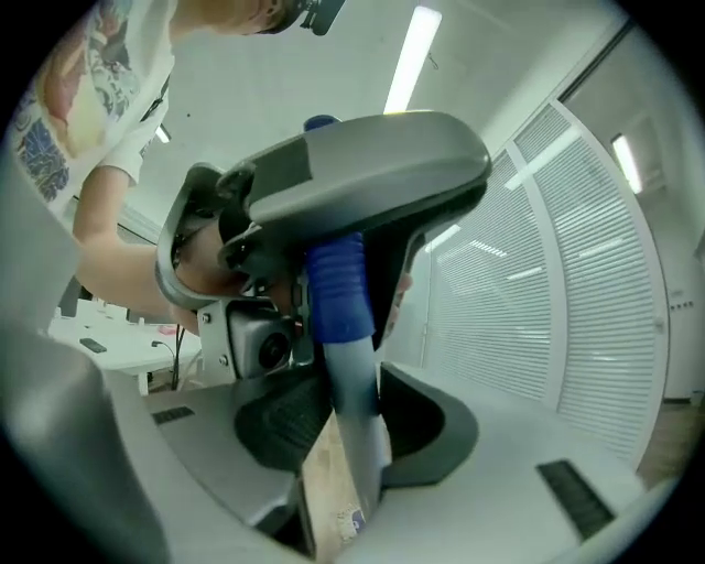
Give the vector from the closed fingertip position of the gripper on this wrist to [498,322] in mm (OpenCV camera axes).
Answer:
(950, 195, 791)

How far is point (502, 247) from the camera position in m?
0.932

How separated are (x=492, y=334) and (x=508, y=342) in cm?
13.7

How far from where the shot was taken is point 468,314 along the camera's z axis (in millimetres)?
1193

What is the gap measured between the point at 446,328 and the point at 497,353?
1.967 feet

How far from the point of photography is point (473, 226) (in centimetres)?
126.5

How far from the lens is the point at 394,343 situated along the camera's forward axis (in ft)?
8.801

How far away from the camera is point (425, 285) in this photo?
2009 millimetres

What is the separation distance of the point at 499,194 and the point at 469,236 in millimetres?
444

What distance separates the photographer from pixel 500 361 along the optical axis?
2.631 ft

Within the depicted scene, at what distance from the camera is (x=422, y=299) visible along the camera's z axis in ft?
6.681

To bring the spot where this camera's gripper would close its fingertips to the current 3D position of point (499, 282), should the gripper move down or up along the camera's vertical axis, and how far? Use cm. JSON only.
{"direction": "up", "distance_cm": 6.9}

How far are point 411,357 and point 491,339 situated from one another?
1.244m

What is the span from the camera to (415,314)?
2140 millimetres

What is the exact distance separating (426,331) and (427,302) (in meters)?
0.338

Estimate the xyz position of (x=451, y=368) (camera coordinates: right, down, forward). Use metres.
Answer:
(0.821, 0.725, 1.247)

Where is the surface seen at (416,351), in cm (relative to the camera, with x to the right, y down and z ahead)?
(74.6, 82.6, 190.8)

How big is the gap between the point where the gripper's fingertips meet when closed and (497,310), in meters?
1.268

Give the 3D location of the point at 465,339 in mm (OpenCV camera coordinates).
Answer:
(877, 442, 1169)

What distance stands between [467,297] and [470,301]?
5.3 cm

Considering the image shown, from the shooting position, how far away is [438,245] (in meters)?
1.829
